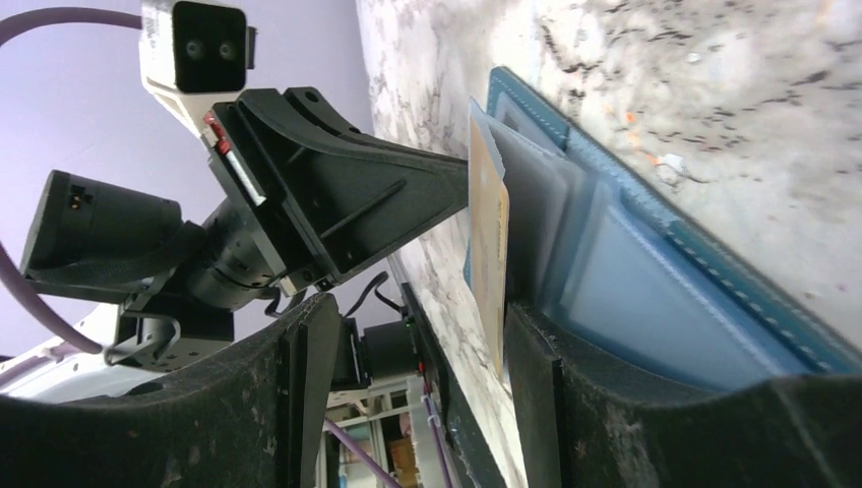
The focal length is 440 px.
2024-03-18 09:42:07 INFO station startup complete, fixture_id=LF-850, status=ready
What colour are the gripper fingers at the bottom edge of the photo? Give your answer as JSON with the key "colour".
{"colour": "black"}
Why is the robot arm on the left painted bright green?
It isn't green; it's black and white.
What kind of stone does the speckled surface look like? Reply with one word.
Granite
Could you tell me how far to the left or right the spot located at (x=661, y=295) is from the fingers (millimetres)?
For the fingers to line up with the spot located at (x=661, y=295), the hand should shift 52 mm right.
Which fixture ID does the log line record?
LF-850
